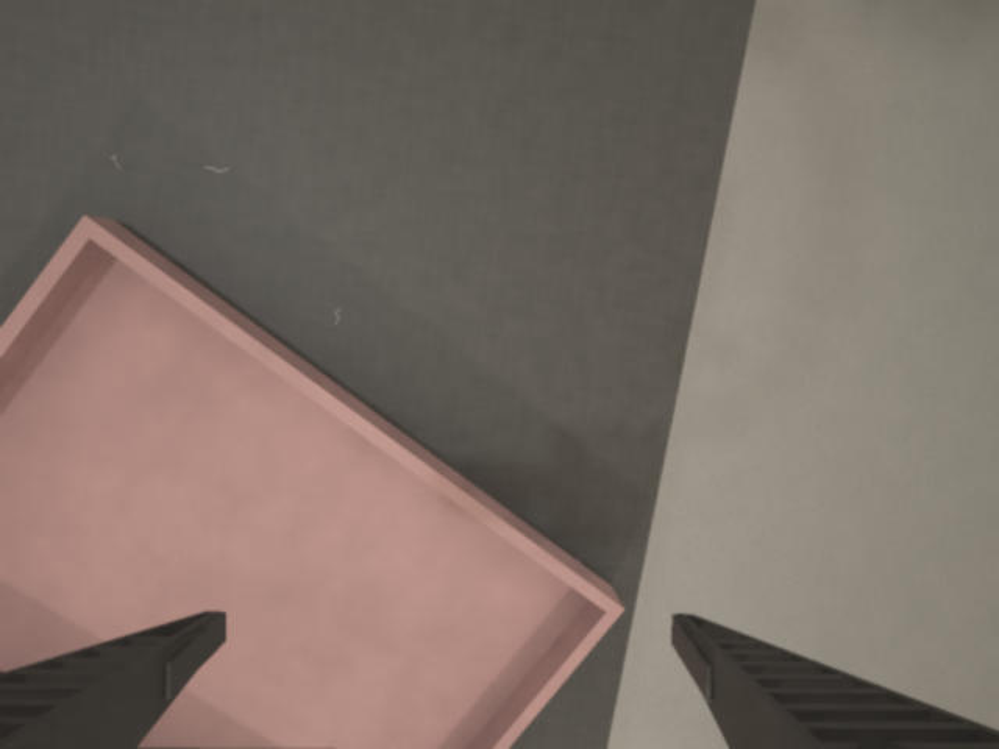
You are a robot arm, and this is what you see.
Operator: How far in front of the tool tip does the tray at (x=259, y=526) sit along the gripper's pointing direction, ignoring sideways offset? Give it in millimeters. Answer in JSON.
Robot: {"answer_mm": 175}
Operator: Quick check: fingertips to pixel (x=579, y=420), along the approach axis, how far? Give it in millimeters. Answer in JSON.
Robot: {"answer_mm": 188}
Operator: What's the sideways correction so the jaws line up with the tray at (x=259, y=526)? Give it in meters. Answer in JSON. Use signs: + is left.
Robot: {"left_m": 0.106}
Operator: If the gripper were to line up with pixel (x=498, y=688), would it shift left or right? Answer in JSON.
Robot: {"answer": "right"}
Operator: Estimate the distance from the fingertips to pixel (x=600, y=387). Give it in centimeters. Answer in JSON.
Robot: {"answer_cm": 20.1}
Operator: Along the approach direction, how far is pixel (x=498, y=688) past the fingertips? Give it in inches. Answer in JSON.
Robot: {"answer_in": 7.9}
